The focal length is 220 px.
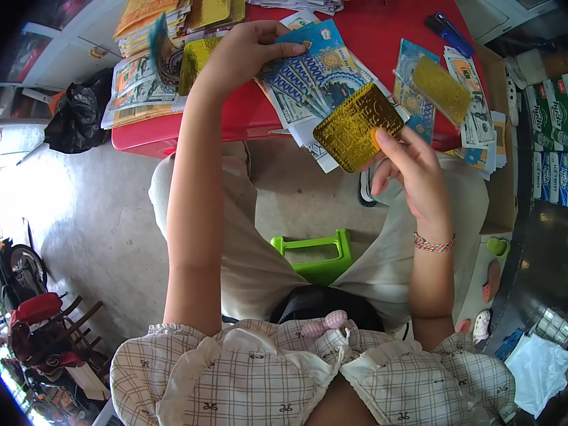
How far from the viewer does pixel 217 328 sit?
0.732 feet

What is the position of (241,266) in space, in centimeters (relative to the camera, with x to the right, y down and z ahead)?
(-6.7, 8.1, 32.7)

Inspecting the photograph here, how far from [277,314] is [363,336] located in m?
0.18

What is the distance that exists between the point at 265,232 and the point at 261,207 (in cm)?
9.6

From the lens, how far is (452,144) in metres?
0.31

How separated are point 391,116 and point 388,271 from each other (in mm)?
265

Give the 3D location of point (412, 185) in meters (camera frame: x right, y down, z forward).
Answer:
(0.132, -0.030, 0.197)

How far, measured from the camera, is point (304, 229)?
2.574ft

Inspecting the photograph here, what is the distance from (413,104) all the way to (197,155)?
10.44 inches

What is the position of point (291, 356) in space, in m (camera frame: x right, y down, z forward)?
(0.005, 0.136, 0.175)

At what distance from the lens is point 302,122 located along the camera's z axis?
229 mm

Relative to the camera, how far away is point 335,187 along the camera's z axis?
2.419ft

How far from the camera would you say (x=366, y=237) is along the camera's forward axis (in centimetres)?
75.5

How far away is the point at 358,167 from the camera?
9.15 inches

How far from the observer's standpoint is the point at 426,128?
0.738 feet

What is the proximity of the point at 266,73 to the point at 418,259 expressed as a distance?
32.1cm

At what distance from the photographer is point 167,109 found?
234 millimetres

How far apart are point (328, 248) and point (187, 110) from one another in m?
0.68
